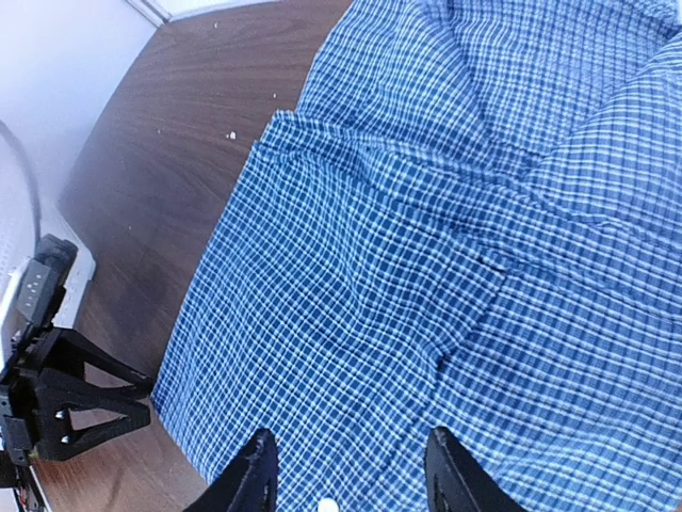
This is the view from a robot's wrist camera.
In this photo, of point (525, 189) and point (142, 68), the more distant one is point (142, 68).
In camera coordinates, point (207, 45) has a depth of 35.8 centimetres.
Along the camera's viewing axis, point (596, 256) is 13.5 centimetres out.
